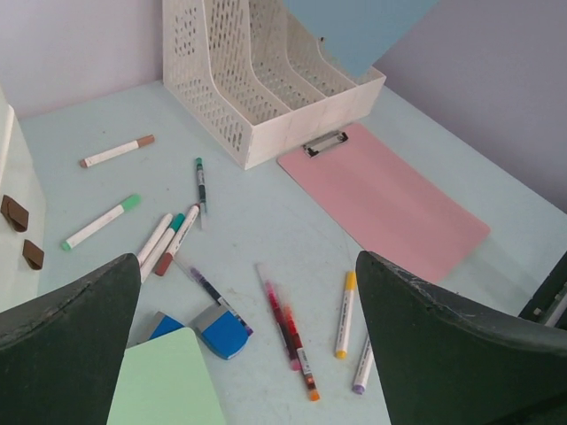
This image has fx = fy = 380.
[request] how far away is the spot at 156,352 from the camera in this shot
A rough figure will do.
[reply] 39 cm
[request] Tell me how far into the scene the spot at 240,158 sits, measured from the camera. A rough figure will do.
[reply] 62 cm
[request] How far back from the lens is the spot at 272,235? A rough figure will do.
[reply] 55 cm
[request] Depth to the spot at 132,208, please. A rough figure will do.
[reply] 52 cm
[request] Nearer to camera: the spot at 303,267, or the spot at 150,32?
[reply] the spot at 303,267
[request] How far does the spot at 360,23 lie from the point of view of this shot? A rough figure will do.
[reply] 49 cm
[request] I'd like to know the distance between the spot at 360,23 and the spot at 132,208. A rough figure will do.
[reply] 39 cm
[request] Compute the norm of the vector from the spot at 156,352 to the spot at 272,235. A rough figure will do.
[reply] 23 cm
